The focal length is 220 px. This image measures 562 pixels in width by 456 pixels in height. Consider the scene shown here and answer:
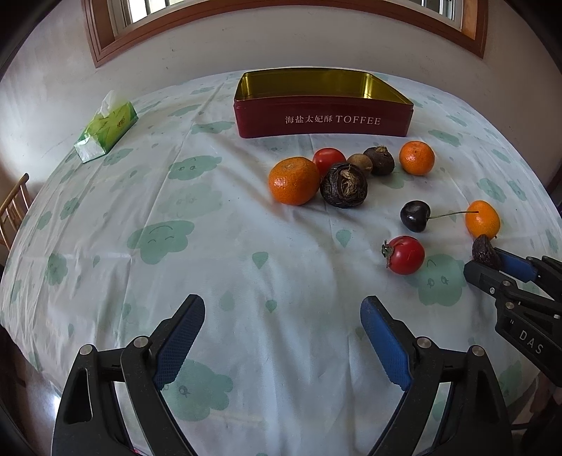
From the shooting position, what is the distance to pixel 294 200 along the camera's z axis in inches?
6.53

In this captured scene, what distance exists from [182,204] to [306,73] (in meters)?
0.316

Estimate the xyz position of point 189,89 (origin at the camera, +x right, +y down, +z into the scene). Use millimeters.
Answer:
(-240, -385, 425)

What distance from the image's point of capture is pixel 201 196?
193 millimetres

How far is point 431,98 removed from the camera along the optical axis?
15.02 inches

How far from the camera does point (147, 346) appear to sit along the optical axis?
0.209 ft

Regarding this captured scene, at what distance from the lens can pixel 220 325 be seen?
0.418 feet

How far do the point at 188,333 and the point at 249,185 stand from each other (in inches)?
5.64

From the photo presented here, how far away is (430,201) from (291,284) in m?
0.161

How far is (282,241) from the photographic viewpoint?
0.160 m

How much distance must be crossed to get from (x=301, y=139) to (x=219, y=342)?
22.6 cm

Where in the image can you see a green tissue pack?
[105,128]

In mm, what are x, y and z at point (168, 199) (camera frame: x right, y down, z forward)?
(-116, -39, 196)

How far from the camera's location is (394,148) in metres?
0.226

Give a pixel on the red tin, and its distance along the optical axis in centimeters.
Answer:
[323,118], 22.6 centimeters

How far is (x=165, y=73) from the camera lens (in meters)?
0.530

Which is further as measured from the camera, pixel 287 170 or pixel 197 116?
pixel 197 116

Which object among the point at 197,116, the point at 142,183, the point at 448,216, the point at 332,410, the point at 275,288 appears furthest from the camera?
the point at 197,116

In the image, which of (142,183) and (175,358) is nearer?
(175,358)
